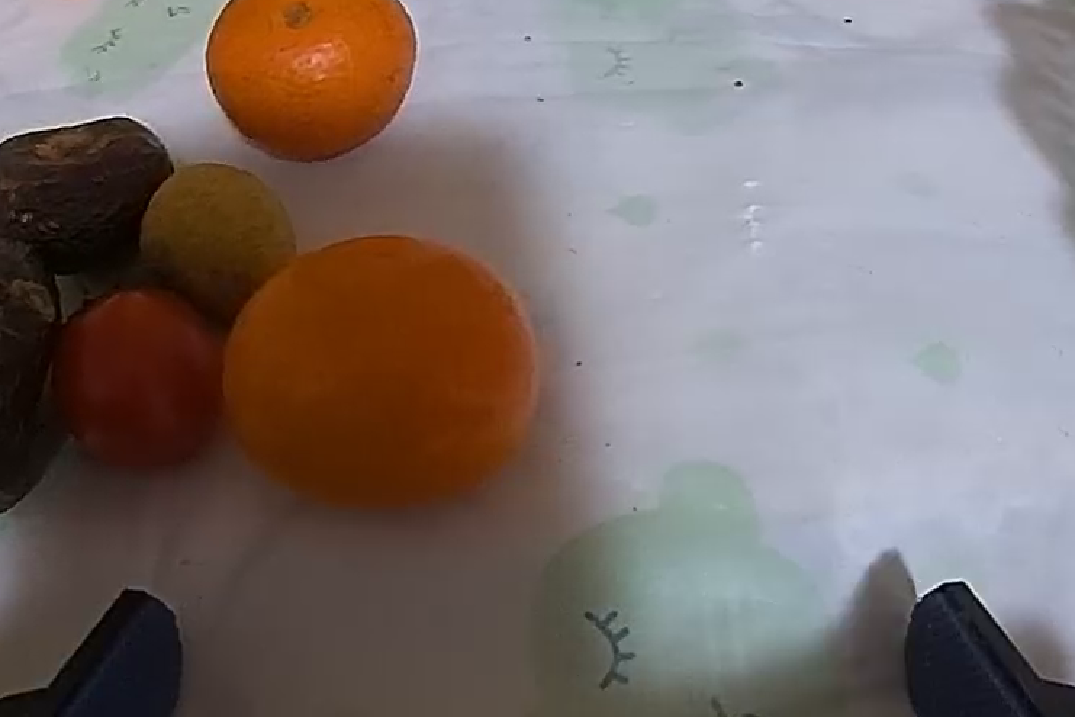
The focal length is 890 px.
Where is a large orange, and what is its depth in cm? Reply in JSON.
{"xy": [379, 370], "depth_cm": 10.6}
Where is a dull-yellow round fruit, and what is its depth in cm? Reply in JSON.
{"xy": [218, 232], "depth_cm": 13.4}
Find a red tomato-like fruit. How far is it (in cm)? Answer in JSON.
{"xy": [137, 370], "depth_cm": 11.8}
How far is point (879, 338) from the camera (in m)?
0.139
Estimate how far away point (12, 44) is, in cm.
20.6
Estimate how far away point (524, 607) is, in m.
0.116
